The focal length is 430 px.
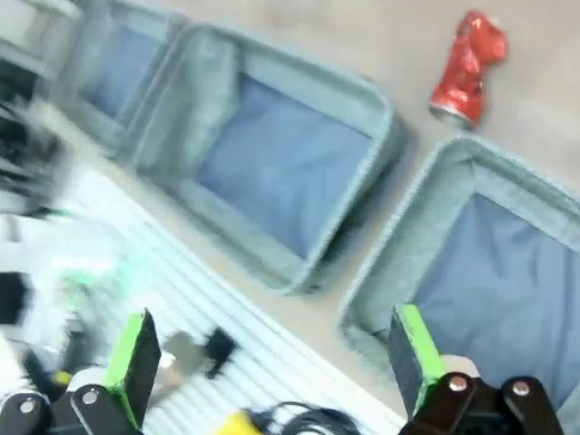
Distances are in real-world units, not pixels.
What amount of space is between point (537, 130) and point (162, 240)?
0.662 m

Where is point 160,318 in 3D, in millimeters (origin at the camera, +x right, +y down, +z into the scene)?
(-242, 192, 777)

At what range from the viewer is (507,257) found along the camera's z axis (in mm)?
397

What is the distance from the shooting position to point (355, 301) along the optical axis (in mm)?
408

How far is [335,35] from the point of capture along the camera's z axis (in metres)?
0.528

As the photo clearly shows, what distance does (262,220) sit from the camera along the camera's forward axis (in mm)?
538

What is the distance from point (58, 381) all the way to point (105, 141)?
60.4 centimetres

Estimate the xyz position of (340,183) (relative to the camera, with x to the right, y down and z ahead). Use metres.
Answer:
(0.058, -0.039, 0.497)

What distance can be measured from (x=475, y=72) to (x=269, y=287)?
1.005ft

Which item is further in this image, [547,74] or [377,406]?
[377,406]

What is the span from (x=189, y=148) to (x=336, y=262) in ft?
0.874

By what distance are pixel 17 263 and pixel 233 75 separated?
1.840ft

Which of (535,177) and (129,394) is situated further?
(535,177)

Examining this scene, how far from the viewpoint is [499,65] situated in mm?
430

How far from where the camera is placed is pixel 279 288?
16.52 inches

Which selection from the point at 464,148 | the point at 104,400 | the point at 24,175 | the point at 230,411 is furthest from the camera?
the point at 24,175

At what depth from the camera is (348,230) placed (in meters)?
0.456

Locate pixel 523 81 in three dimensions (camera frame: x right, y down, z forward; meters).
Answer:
(0.261, -0.148, 0.417)

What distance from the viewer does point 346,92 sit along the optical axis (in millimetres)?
451

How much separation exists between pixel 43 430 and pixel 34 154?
93.86 inches

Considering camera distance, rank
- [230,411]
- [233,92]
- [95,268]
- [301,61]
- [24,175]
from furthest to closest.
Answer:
1. [24,175]
2. [95,268]
3. [230,411]
4. [233,92]
5. [301,61]

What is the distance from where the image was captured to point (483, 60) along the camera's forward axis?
1.353 ft

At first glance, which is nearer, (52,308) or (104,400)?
(104,400)
